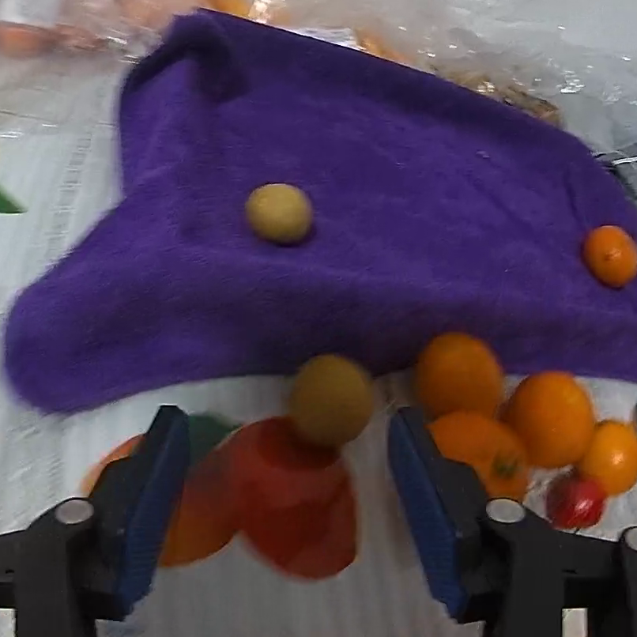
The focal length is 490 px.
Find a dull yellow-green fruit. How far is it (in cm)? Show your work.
Location: (333, 400)
Edges: (317, 445), (346, 358)
Apparent size = sqrt((346 - 317)**2 + (445 - 358)**2) = 92 px
Real size ~ 2.8 cm
Distance = focal length * real size / apparent size = 490 * 2.8 / 92 = 14.9 cm
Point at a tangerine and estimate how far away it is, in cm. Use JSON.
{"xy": [548, 407], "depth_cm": 15.7}
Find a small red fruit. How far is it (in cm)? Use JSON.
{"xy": [574, 499], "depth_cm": 14.4}
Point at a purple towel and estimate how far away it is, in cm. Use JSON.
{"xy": [456, 211], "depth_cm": 25.8}
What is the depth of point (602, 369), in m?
0.211
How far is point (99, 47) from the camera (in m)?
0.243
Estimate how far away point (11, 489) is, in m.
0.111
